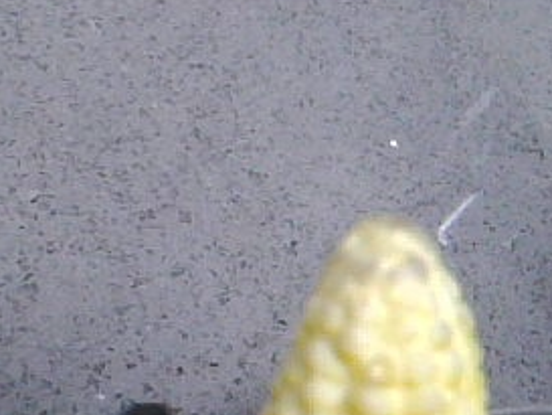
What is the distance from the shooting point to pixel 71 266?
0.316 m

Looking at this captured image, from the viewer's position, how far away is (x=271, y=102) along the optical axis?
394mm

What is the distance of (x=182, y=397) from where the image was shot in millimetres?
308

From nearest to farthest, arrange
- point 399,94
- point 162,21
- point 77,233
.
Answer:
point 77,233 → point 162,21 → point 399,94

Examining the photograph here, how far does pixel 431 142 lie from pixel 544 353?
0.100 meters

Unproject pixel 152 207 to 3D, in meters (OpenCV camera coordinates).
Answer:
(-0.041, 0.000, 0.344)

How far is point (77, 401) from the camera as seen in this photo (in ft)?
0.962

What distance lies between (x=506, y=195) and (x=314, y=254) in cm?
10.4

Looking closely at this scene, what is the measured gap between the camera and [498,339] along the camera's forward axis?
369 millimetres

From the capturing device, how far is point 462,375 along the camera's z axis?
3.45 inches

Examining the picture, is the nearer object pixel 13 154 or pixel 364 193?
pixel 13 154

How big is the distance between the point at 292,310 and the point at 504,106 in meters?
0.170

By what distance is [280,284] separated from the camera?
0.344 meters

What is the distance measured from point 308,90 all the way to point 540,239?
0.378 ft

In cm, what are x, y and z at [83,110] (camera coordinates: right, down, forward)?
(-6.5, -3.3, 35.2)

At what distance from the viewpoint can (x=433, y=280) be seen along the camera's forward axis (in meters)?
0.092

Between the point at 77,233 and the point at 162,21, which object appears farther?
the point at 162,21

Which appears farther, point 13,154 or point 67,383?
point 13,154

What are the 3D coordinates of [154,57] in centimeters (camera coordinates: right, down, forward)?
(-4.5, -5.6, 38.2)

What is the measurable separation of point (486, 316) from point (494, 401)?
0.035 meters

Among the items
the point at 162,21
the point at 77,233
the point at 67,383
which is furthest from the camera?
the point at 162,21

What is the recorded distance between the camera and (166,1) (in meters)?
0.400

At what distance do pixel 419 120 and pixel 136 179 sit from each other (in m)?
0.134
